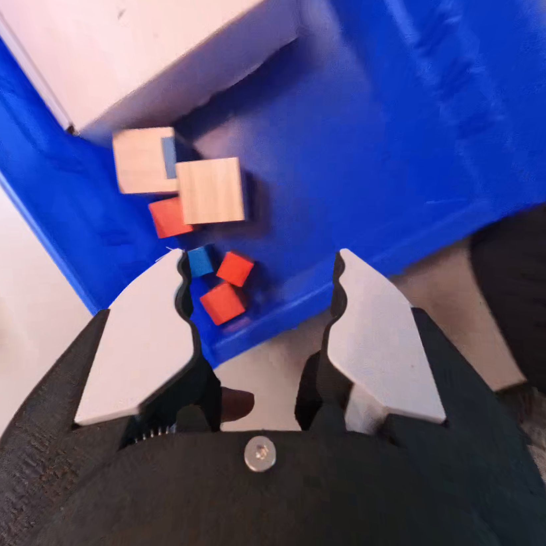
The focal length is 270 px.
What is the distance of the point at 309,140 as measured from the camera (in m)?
0.197

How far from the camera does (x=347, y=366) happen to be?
7.0 cm

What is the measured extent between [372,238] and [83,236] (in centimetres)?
18.0

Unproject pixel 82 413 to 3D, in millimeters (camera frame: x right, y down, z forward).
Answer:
(-43, 31, 58)

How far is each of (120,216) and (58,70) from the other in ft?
0.269

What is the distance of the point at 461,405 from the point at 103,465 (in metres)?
0.075

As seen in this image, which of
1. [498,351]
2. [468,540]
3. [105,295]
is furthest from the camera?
[498,351]

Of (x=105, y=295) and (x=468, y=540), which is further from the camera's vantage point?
(x=105, y=295)

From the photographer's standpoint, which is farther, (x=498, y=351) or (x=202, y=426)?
(x=498, y=351)

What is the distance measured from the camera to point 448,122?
0.150 meters

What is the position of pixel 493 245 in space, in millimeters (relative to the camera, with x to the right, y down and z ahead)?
(156, -20, 197)

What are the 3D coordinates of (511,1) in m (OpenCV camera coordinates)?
(0.087, -0.100, 0.101)

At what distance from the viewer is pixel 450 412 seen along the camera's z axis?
62 mm

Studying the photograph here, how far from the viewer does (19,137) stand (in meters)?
0.123

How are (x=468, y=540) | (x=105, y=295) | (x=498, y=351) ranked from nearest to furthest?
(x=468, y=540) < (x=105, y=295) < (x=498, y=351)

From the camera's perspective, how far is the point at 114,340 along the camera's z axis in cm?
7.5

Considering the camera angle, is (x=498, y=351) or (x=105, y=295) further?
(x=498, y=351)

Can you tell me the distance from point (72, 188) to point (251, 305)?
139 mm

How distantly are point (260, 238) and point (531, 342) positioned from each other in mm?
218

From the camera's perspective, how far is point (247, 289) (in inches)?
8.61

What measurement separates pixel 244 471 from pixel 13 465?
45 millimetres

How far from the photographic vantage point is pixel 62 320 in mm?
229

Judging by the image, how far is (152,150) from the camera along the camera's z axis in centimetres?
16.2
